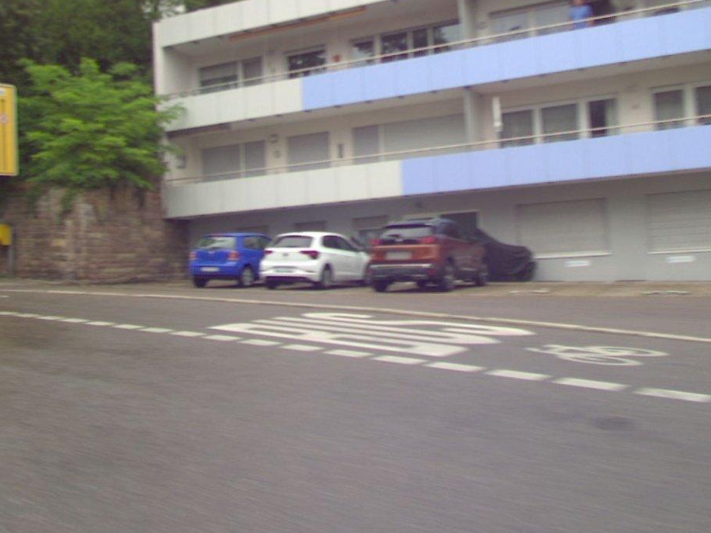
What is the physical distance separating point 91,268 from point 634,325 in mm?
16840

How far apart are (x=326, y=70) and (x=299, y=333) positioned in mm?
15829

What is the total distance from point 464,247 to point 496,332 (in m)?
8.52

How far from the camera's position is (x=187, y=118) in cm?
2478

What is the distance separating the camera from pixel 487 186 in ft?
67.4

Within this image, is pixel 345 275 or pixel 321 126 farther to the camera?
pixel 321 126

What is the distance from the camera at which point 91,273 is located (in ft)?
73.2

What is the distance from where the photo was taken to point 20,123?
23.3 meters

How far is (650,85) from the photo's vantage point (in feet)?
66.1

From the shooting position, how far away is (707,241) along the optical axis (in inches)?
778

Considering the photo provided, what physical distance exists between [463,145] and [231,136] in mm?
8127

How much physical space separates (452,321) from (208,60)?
18467mm

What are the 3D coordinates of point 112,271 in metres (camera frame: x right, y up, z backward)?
(-7.21, -0.11, -23.19)

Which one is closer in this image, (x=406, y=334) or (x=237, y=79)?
(x=406, y=334)

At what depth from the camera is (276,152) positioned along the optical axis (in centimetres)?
2516

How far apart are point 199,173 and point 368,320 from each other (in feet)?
55.2

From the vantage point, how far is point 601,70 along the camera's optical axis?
791 inches

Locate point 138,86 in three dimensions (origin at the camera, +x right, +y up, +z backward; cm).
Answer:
(-684, 553, -2417)

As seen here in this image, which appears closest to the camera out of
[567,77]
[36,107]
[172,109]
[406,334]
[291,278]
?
[406,334]

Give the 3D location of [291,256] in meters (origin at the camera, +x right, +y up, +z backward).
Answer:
(-1.56, 0.26, -18.96)

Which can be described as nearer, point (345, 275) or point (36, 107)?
point (345, 275)

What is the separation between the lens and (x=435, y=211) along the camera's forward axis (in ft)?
74.7

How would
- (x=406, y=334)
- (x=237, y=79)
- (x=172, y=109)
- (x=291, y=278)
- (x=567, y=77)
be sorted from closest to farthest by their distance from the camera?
(x=406, y=334)
(x=291, y=278)
(x=567, y=77)
(x=172, y=109)
(x=237, y=79)
